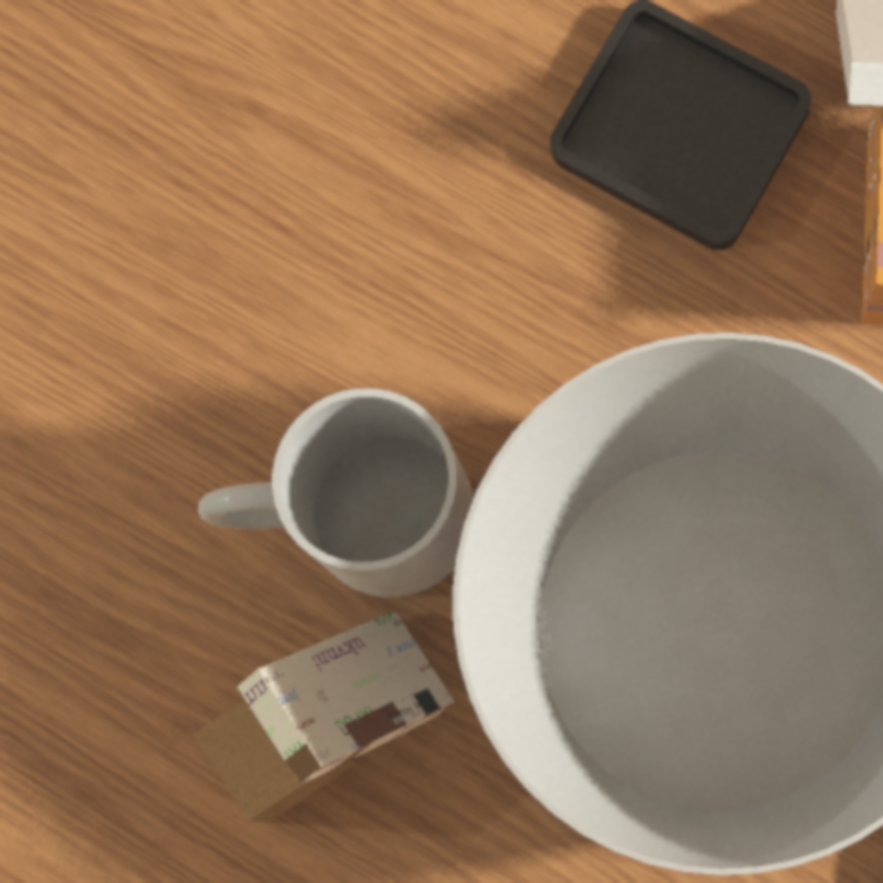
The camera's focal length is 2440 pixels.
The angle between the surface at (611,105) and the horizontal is 0 degrees.
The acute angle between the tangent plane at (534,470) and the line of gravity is 11 degrees.
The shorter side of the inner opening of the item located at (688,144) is 2.9 inches.
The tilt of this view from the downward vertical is 11 degrees.
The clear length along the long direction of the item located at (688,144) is 3.2 inches.
